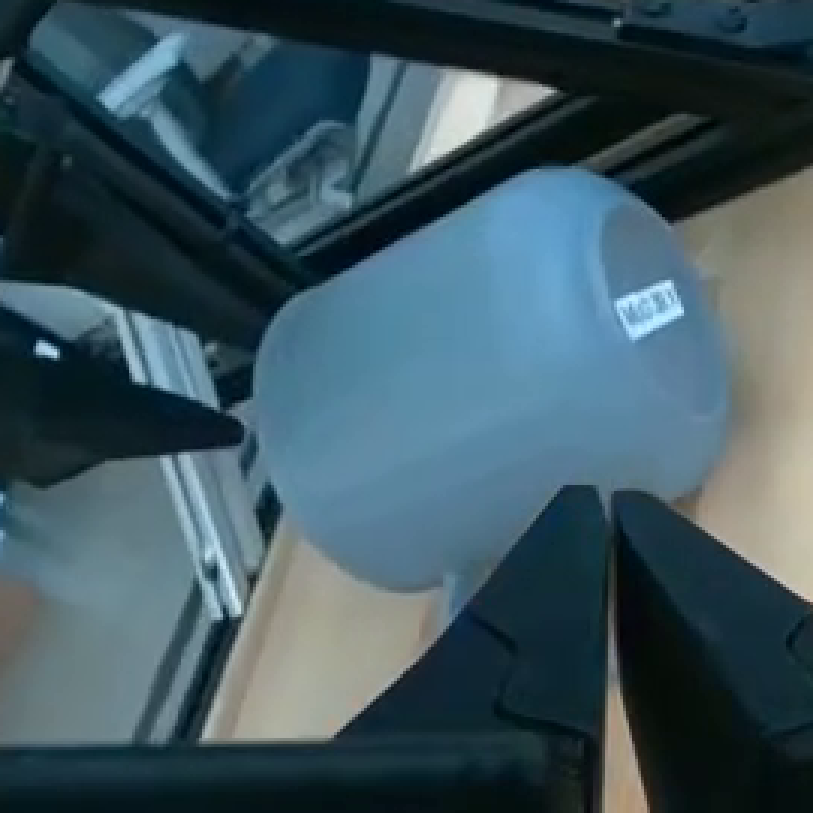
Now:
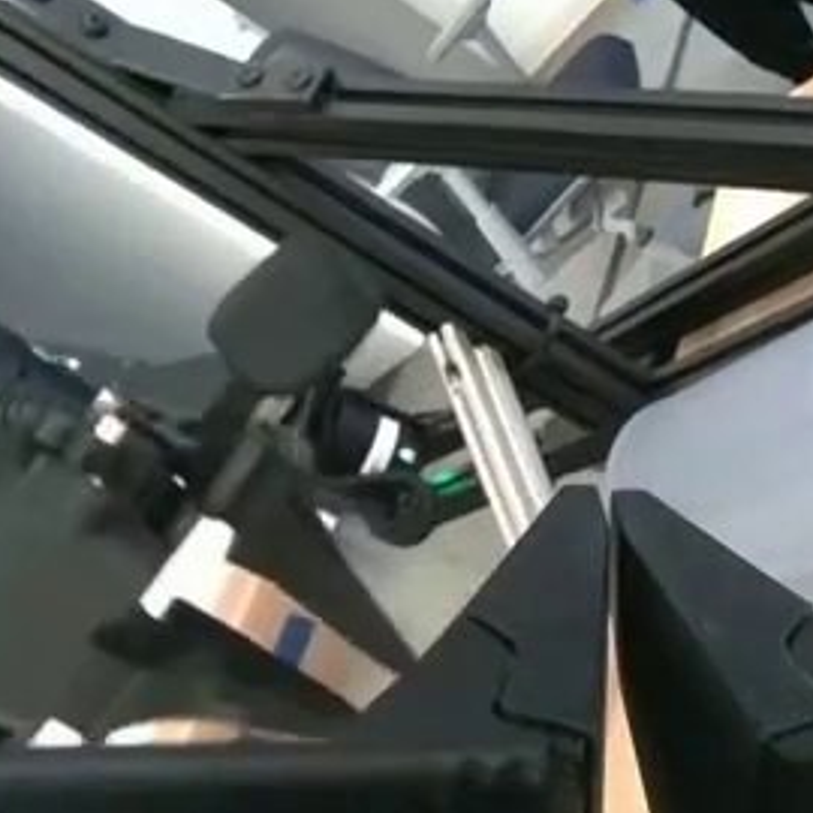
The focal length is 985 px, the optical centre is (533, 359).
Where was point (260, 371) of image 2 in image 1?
moved
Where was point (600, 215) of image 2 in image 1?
[319, 184]
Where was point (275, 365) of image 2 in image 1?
moved
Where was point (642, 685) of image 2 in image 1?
on the gripper
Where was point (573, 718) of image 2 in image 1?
on the gripper
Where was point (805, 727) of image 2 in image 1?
on the gripper
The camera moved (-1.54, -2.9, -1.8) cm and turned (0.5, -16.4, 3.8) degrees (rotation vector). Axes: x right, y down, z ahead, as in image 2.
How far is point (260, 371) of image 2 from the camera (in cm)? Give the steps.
Same point in image 1: it moved, so can't triangulate
Depth: about 24.3 cm
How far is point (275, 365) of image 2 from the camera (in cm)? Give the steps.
Same point in image 1: it moved, so can't triangulate
Depth: about 24.3 cm
